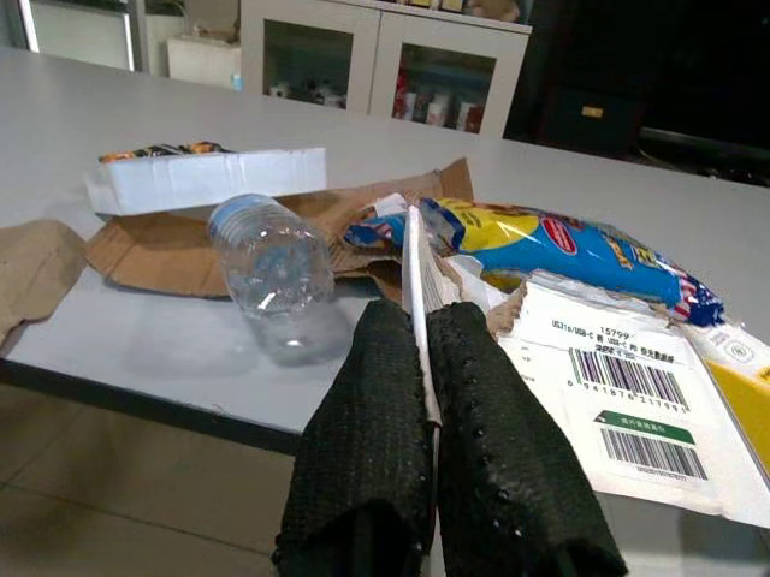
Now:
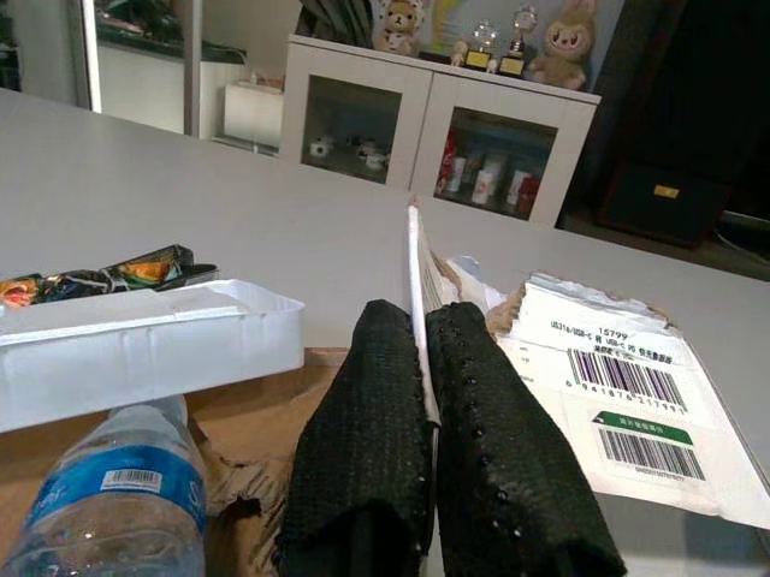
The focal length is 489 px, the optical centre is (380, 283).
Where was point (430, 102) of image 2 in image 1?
[379, 41]
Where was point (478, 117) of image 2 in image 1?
[423, 57]
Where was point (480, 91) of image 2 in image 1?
[425, 28]
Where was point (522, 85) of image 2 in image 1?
[463, 20]
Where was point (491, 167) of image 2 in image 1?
[440, 100]
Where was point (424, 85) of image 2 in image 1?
[373, 25]
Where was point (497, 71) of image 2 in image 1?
[439, 8]
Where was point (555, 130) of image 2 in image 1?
[494, 61]
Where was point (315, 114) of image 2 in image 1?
[272, 59]
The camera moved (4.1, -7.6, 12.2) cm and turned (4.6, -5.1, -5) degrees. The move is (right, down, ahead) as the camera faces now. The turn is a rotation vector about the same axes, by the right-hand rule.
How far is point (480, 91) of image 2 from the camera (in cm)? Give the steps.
In image 1: (425, 28)
Lens distortion: small
Corrected for the turn = (425, 28) rotated by (-4.6, 5.1, 5) degrees = (487, 79)
Parallax in y = 79 − 91 = -12 px
Pixels from centre = 79 − 283 = -204 px
Depth = (focal length × move down − pixels from centre × move ahead) / parallax = (489 × (-7.6) − (-204) × 12.2) / (-12) = (-3716.4 − (-2488.8)) / (-12) = -1227.6 / (-12) = 102.3 cm
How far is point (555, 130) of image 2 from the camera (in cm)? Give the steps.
In image 1: (494, 61)
Lens distortion: small
Corrected for the turn = (494, 61) rotated by (-4.6, 5.1, 5) degrees = (554, 114)
Parallax in y = 114 − 130 = -16 px
Pixels from centre = 114 − 283 = -169 px
Depth = (focal length × move down − pixels from centre × move ahead) / parallax = (489 × (-7.6) − (-169) × 12.2) / (-16) = (-3716.4 − (-2061.8)) / (-16) = -1654.6 / (-16) = 103.4 cm
